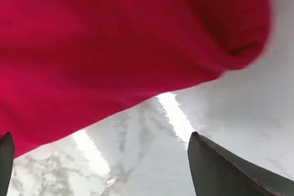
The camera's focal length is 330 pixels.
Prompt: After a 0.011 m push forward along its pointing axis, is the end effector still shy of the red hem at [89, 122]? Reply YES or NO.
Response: YES

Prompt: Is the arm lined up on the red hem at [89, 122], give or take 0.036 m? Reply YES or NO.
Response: YES

